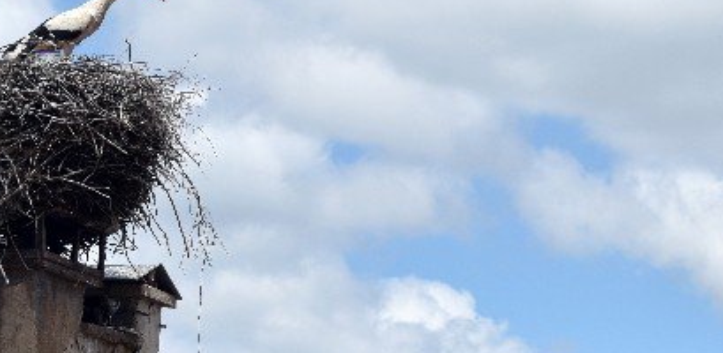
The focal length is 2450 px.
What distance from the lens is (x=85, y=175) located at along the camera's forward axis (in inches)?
606

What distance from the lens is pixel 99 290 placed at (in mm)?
15969

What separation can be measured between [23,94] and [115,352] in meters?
2.07

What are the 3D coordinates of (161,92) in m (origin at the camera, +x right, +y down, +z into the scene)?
(-1.27, -0.53, 15.62)

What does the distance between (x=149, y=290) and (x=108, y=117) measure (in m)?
1.51

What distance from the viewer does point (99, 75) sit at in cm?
1533

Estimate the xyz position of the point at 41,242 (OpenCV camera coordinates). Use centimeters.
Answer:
(-198, 41, 1518)

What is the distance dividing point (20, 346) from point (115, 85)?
1.73m

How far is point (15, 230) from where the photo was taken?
1526 cm

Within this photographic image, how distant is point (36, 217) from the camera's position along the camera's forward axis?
49.5ft

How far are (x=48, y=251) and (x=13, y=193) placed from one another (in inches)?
28.8

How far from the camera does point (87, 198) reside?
1562cm

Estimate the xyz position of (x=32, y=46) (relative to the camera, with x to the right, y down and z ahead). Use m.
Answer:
(-2.10, -0.83, 15.73)

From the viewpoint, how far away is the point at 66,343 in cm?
1541

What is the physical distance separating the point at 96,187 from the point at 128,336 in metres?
1.22

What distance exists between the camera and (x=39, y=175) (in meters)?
14.9

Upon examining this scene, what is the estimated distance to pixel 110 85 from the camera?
1529 centimetres
